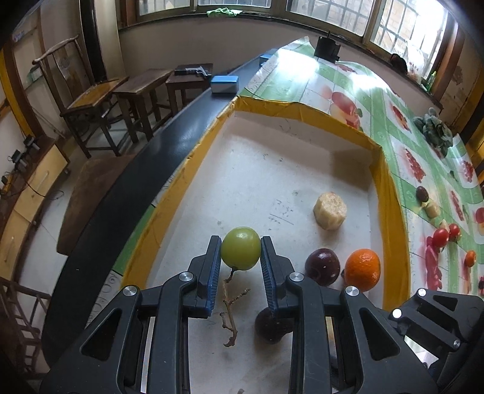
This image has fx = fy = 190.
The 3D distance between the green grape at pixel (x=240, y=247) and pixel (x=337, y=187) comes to 134 millimetres.
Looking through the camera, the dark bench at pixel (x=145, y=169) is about 172 millimetres away.
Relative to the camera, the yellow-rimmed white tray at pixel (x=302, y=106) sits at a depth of 173 millimetres.
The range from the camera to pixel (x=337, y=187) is 180 millimetres.
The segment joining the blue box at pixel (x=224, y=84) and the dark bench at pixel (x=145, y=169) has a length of 176 millimetres.
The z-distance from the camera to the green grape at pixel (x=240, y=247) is 105 millimetres.
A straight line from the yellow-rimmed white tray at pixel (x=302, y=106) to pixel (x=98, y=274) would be 252 millimetres long.
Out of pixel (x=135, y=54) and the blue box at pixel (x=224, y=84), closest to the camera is the blue box at pixel (x=224, y=84).
